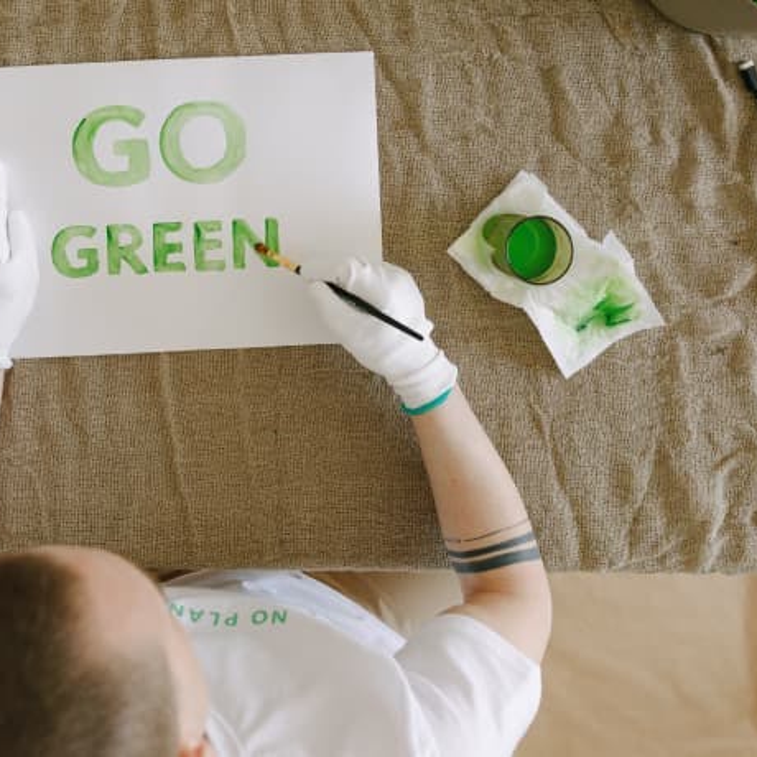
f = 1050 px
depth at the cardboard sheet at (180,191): 1.06 m
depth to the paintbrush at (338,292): 1.01 m
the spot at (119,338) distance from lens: 1.05 m
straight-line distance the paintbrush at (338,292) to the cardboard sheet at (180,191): 0.19 m
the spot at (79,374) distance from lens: 1.06 m
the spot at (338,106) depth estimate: 1.06 m
